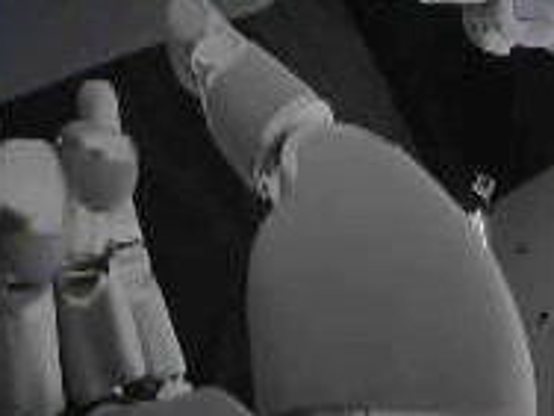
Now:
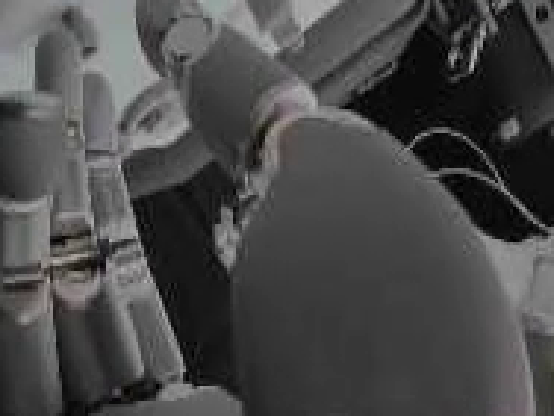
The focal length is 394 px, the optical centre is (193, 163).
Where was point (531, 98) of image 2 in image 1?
out of view
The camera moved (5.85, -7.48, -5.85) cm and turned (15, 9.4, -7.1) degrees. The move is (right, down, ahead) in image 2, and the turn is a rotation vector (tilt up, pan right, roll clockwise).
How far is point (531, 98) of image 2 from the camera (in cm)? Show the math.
Same point in image 1: out of view, so can't triangulate
Depth ~ 93.4 cm
